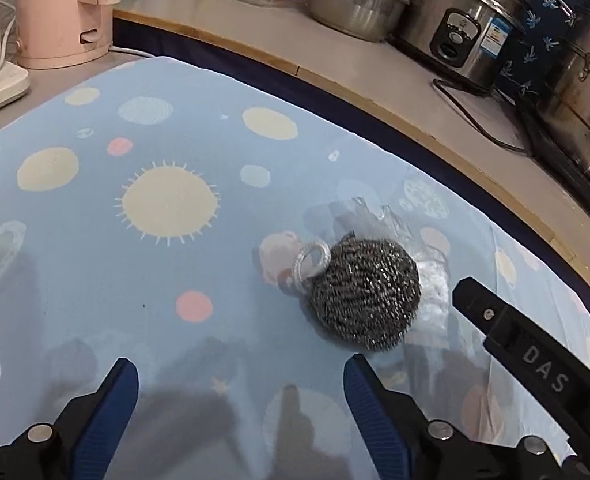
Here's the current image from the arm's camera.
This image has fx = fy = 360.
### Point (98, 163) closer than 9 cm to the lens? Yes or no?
No.

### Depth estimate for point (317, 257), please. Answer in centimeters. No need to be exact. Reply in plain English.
The depth of point (317, 257) is 18 cm.

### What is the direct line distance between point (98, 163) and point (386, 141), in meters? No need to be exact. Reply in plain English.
The direct distance between point (98, 163) and point (386, 141) works out to 0.29 m.

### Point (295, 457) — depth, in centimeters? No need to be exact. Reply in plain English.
In camera coordinates, point (295, 457) has a depth of 14 cm.

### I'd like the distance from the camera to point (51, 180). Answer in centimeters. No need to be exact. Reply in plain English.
From the lens, point (51, 180) is about 19 cm away.

